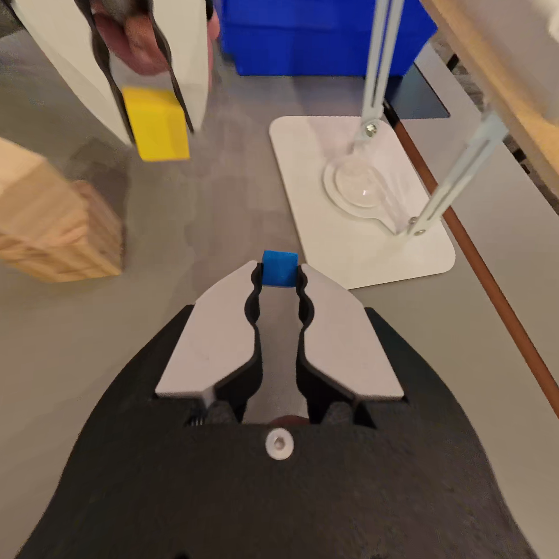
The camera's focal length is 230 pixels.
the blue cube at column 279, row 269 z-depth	136mm
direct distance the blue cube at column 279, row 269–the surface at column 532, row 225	358mm
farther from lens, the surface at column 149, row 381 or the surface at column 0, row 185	The surface at column 0, row 185
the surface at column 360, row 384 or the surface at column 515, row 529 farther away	The surface at column 360, row 384
